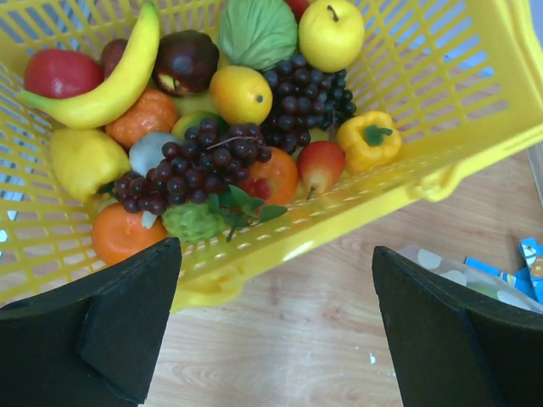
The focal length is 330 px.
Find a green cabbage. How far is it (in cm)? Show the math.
Position in the image: (257, 29)
Opposite edges: (218, 35), (297, 35)
Size in pixels = 297 − 218 = 79 px
Actual size ≈ 9.3 cm
Depth = focal length × actual size ÷ size in pixels = 330 × 9.3 ÷ 79 = 38.8 cm
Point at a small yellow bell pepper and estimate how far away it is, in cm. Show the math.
Position in the image: (368, 137)
Opposite edges: (343, 150), (396, 130)
Size in pixels = √((396 − 343)² + (150 − 130)²) = 57 px
Actual size ≈ 6.8 cm
Depth = focal length × actual size ÷ size in pixels = 330 × 6.8 ÷ 57 = 39.4 cm
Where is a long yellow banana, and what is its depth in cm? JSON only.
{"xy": [93, 109], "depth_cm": 32.6}
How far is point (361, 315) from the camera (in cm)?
46.0
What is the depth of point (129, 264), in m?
0.11
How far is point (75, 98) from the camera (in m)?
0.32
